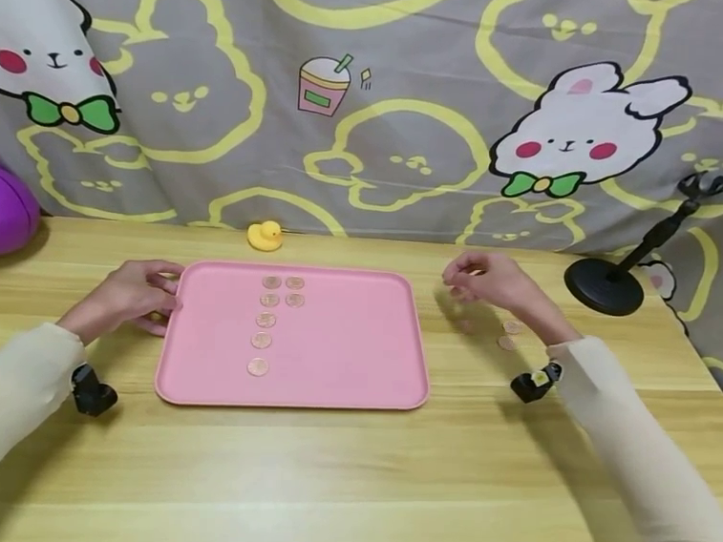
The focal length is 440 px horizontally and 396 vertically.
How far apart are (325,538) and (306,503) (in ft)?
0.122

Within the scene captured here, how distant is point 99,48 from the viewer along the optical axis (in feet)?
1.344

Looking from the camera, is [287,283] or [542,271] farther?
[542,271]

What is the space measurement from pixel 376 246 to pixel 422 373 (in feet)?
0.788

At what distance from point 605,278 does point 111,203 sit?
717 mm

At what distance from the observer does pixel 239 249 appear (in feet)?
2.060

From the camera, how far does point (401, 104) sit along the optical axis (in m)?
0.517

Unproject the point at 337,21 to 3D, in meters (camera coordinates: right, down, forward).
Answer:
(-0.024, -0.263, 0.442)

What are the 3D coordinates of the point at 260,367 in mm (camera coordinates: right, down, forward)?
(-116, 123, 498)

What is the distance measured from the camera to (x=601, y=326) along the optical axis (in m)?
0.671

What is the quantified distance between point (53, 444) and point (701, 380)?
782 mm

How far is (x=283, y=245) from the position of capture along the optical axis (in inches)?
25.52

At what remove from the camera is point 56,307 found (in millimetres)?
498

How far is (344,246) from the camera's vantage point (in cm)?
66.8

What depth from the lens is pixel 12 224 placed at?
0.499 m

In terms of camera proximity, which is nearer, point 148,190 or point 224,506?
point 224,506

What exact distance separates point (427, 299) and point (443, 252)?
0.115 meters

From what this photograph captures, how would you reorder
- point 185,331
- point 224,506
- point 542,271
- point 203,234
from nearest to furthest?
point 224,506 → point 185,331 → point 203,234 → point 542,271

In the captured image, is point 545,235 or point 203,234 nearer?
point 203,234

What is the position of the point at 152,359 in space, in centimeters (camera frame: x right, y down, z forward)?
(-23.3, 10.9, 47.5)

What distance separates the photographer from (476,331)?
0.600 meters

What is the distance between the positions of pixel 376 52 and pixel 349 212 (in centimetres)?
23.8

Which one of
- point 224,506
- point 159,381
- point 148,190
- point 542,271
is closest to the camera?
point 224,506
